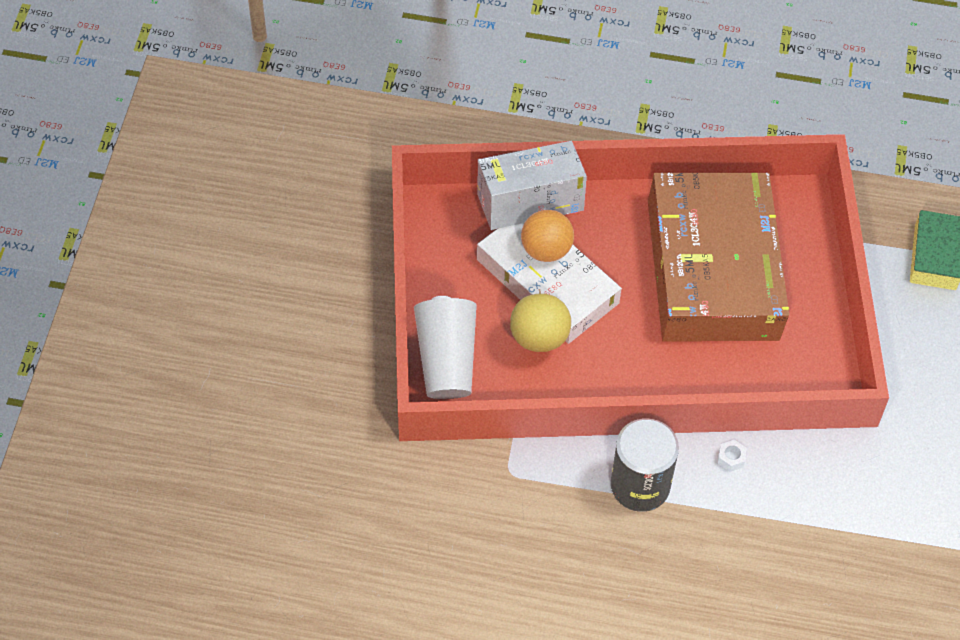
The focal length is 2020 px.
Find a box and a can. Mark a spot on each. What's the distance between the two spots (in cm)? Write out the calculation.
Box: pixel (531, 184), depth ≈ 258.2 cm
Can: pixel (644, 464), depth ≈ 237.8 cm
Gap in the image plane ≈ 36.6 cm
Depth gap = 258.2 − 237.8 = 20.4 cm
Distance = √(gap in the image plane² + depth gap²) = √(36.6² + 20.4²) = 41.9 cm
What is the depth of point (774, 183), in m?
2.723
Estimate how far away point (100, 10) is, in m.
3.948
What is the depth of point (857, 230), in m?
2.598
